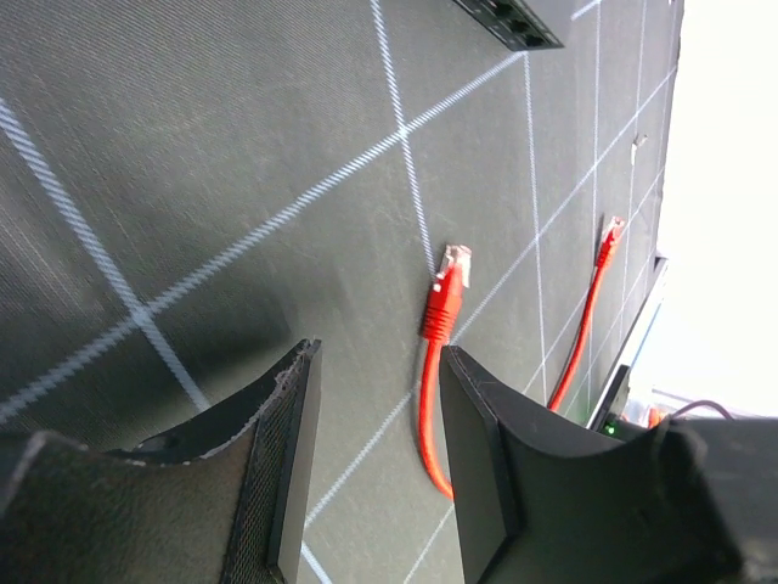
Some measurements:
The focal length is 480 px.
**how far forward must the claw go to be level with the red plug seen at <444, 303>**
Looks like 4.9cm.

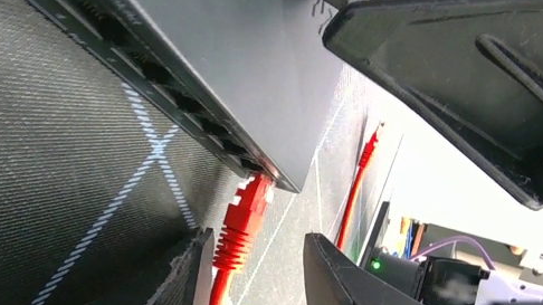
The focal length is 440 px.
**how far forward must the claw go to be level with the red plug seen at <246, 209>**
Looks like 0.5cm.

